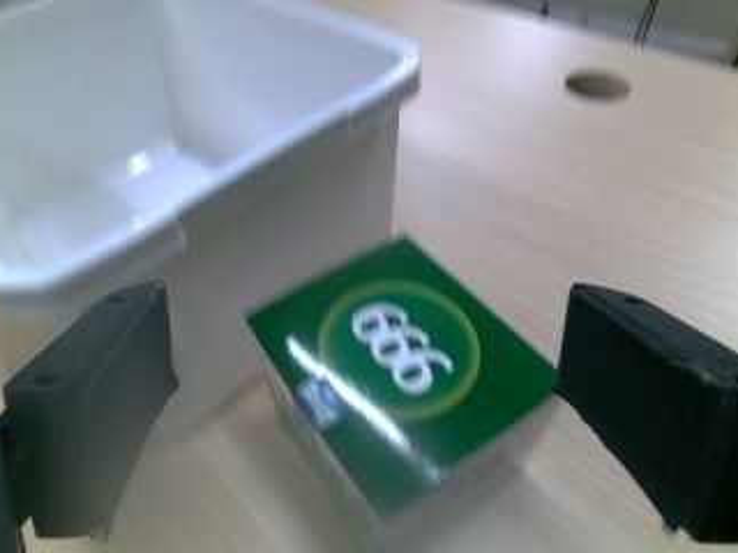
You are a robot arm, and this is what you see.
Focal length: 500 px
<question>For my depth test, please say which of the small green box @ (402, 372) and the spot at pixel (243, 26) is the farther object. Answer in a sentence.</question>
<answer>The spot at pixel (243, 26) is deeper.</answer>
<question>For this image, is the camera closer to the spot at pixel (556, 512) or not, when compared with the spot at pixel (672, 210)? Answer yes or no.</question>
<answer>yes</answer>
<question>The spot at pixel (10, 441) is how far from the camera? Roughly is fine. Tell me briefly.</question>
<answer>About 59 mm.</answer>
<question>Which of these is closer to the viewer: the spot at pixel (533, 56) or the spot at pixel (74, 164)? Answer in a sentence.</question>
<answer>The spot at pixel (74, 164) is the nearer one.</answer>
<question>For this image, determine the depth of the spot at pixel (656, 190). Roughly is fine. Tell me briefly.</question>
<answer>Roughly 327 mm from the viewpoint.</answer>
